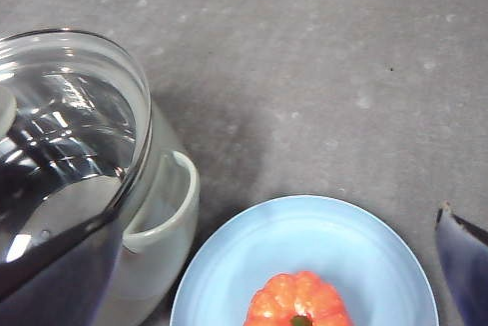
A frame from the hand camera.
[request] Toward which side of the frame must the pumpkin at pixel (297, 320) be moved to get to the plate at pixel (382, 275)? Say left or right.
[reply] right
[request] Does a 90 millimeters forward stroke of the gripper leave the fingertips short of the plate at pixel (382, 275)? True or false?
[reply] true
